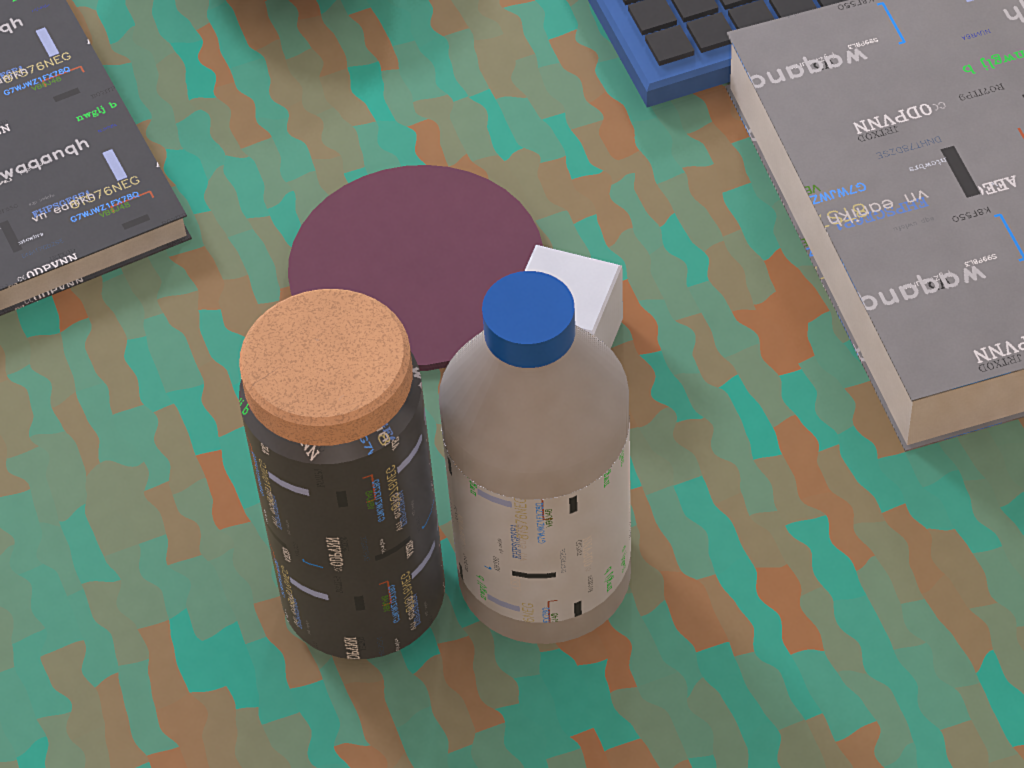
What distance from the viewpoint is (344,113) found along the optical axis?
3.735 feet

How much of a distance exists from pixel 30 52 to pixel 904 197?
0.376 m

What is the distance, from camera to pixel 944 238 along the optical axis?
1.042 metres

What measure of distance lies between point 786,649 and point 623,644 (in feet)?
0.193

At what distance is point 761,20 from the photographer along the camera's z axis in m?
1.137

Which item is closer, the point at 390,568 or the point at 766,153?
the point at 390,568

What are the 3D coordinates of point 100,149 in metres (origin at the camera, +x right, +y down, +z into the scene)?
(-0.170, -0.097, 1.112)

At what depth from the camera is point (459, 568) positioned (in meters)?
0.980

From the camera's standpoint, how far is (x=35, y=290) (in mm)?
1083

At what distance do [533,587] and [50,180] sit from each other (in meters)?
0.293

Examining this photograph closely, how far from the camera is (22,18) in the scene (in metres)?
1.158

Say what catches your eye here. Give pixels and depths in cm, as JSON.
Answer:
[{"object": "bottle", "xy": [538, 466], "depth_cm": 89.1}, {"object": "jar", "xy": [343, 471], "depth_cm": 87.8}]

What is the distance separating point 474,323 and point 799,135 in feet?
0.493

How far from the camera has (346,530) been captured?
905mm

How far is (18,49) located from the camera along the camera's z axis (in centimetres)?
114.7

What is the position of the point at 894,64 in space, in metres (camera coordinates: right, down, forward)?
(0.156, -0.130, 1.096)

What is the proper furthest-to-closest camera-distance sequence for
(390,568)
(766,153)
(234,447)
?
(766,153) > (234,447) > (390,568)

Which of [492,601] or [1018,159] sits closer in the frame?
[492,601]
